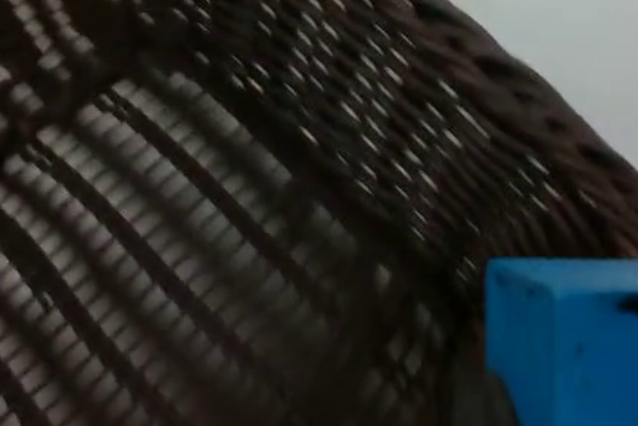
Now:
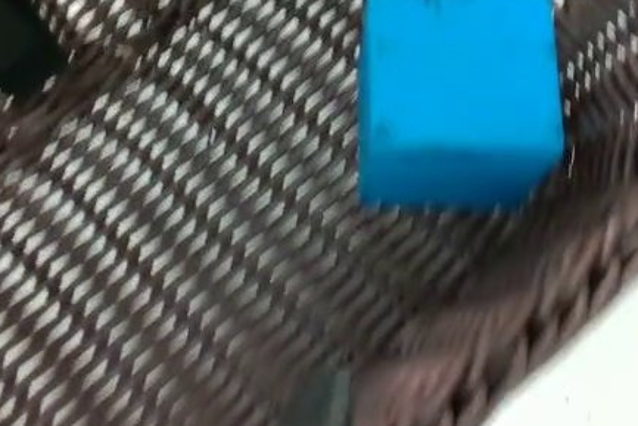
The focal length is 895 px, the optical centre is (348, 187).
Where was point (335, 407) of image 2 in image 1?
on the gripper
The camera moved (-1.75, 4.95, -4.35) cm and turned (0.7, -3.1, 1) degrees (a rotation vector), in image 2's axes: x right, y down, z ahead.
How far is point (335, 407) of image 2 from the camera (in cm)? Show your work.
In image 1: it moves with the camera, so can't triangulate
Depth ~ 10.0 cm
